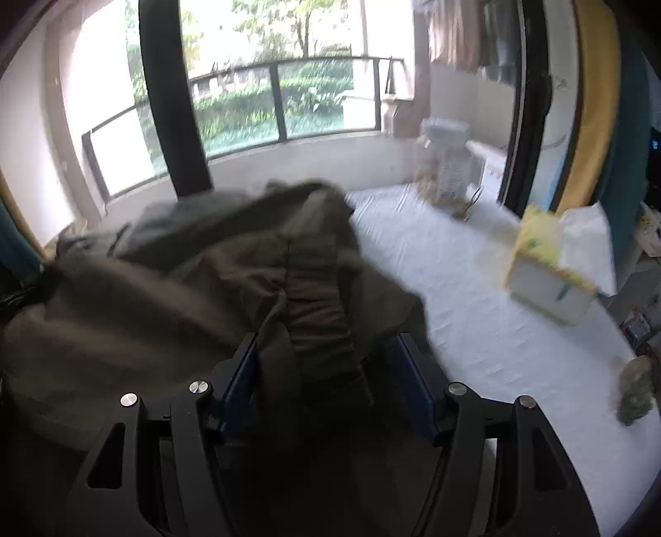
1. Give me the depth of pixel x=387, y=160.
roughly 173 centimeters
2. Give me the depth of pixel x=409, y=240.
roughly 26 centimeters
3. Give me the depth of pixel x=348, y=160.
roughly 167 centimeters
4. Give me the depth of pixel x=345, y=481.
roughly 10 centimeters
